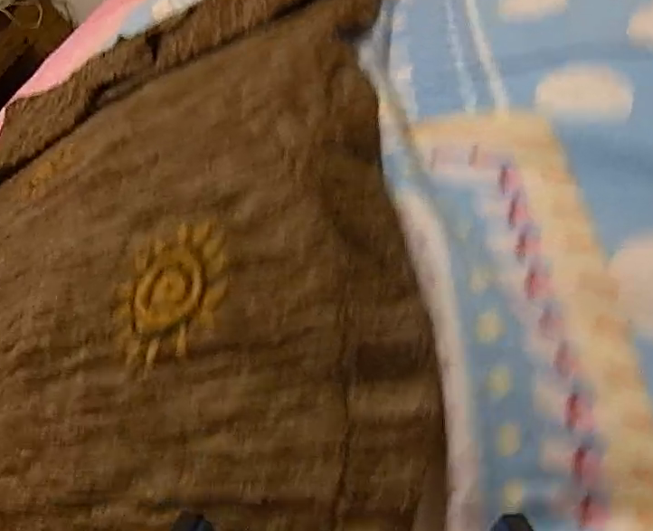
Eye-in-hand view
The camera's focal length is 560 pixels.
(1) Tell me the distance between the camera and the spot at (351,285). Roughly is fine.
Solution: About 15 cm
(2) Would you say the spot at (271,442) or the spot at (645,349) is farther from the camera?
Solution: The spot at (271,442)
(3) If I drew a straight line from the spot at (645,349) to the spot at (198,489), how long would it be? Roughly is fine.
Solution: About 12 cm
(4) Of the spot at (430,522) and the spot at (405,97), which has the smaller depth?
Solution: The spot at (430,522)
(5) depth of the spot at (307,286)
Roughly is fine.
Solution: About 16 cm
(6) Based on this photo, what's the distance between the spot at (430,522) and the spot at (271,442)? Roughly is fine.
Solution: About 5 cm
(7) I'd like the distance from the camera to the spot at (198,489). Roughly is fine.
Solution: About 14 cm
